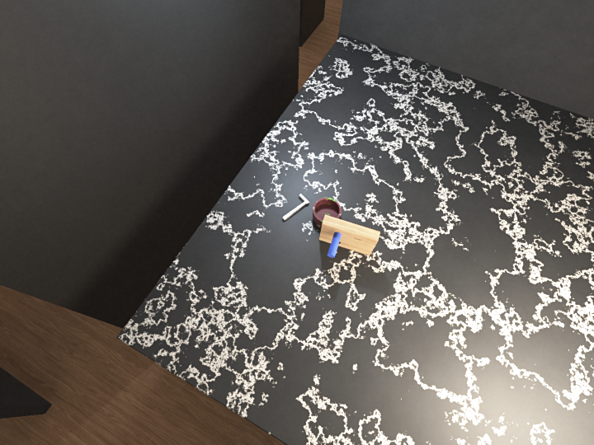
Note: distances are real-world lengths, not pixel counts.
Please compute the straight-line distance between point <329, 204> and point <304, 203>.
around 0.063 m
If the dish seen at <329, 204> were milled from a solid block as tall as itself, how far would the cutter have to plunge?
around 0.023 m
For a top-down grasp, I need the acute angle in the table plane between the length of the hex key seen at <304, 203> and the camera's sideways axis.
around 40°
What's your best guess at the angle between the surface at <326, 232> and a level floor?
around 90°
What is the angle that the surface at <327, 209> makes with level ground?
around 1°
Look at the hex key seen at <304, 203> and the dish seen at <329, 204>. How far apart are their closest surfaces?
around 0.019 m
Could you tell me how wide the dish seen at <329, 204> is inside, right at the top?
around 0.060 m
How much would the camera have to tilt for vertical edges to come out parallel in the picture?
around 63°
